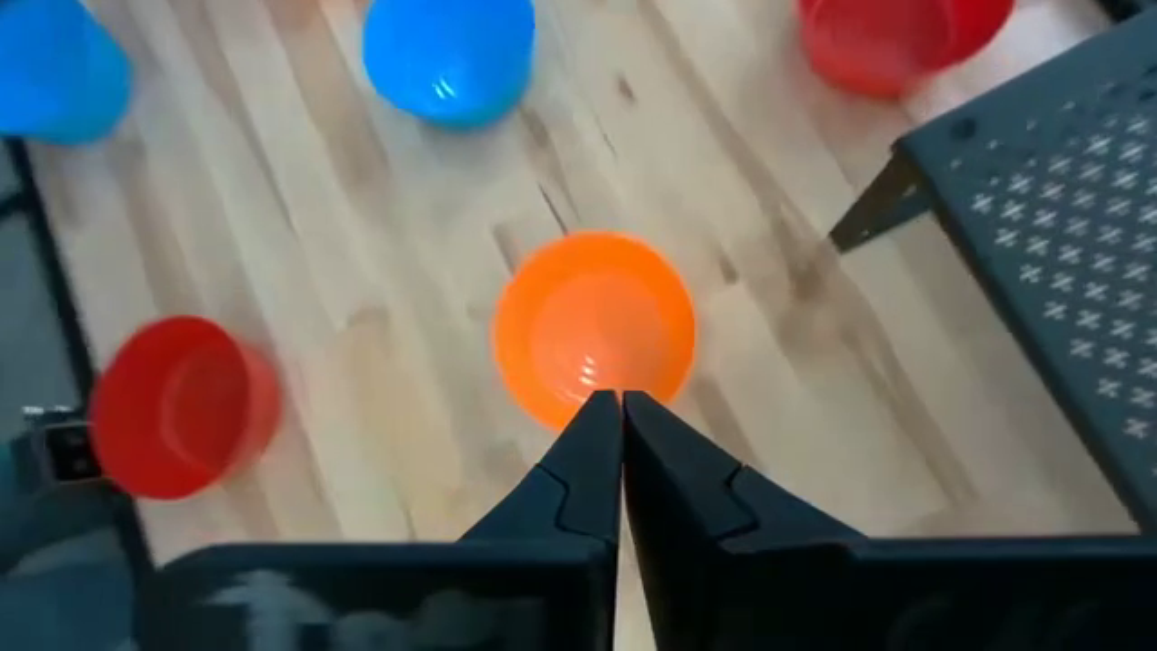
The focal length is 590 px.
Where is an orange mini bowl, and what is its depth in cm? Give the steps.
Location: (597, 313)
Opposite edges: (496, 350), (690, 300)
Apparent size = √((690 - 496)² + (350 - 300)²) = 200 px
Physical size ≈ 12.4 cm
Depth = focal length × physical size / apparent size = 590 × 12.4 / 200 = 36.6 cm
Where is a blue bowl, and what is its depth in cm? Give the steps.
Location: (447, 55)
Opposite edges: (366, 64), (530, 64)
Apparent size = 530 - 366 = 164 px
Physical size ≈ 11.2 cm
Depth = focal length × physical size / apparent size = 590 × 11.2 / 164 = 40.3 cm
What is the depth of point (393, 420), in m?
0.404
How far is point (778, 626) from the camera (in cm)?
4.6
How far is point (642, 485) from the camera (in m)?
0.086
